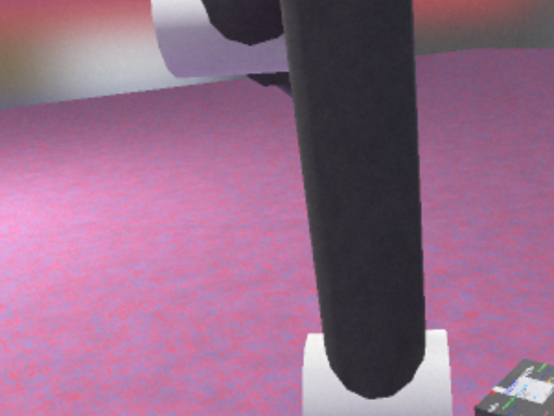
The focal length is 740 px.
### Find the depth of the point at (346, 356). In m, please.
0.57

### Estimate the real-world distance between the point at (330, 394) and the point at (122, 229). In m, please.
1.24

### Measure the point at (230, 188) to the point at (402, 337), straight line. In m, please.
1.53

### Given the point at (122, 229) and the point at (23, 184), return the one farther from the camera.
point at (23, 184)

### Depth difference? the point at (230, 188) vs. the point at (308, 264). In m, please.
0.66

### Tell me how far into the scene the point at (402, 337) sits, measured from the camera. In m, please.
0.55

